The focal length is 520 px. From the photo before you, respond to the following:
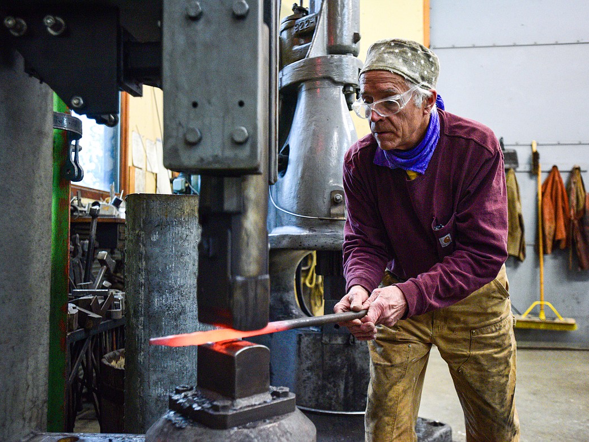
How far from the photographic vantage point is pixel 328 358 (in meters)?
2.31

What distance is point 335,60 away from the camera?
2.28m

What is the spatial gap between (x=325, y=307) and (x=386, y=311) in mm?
924

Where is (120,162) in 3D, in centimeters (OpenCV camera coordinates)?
(-147, -49, 438)

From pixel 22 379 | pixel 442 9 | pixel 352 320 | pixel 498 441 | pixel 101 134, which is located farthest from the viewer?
pixel 442 9

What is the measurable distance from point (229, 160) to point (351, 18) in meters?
1.82

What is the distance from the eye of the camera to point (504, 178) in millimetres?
1547

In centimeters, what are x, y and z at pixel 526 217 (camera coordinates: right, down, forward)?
(234, -4, 523)

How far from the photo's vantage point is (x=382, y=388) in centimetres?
165

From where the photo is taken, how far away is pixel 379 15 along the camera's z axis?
15.9ft

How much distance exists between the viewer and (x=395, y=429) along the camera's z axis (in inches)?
64.9

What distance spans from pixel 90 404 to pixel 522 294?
13.5ft

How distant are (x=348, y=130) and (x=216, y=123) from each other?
1634 mm

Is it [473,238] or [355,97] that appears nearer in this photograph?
[473,238]

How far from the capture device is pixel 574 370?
4263 millimetres

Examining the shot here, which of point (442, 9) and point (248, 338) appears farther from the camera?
point (442, 9)

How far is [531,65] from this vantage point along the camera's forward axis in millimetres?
5252

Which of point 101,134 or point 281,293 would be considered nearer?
point 281,293

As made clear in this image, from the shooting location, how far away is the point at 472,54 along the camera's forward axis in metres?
5.28

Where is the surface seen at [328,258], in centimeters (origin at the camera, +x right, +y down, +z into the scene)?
(15, 17, 228)

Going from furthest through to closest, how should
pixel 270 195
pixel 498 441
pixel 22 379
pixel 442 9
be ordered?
1. pixel 442 9
2. pixel 270 195
3. pixel 498 441
4. pixel 22 379

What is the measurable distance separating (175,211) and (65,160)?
0.41 m

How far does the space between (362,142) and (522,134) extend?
414 cm
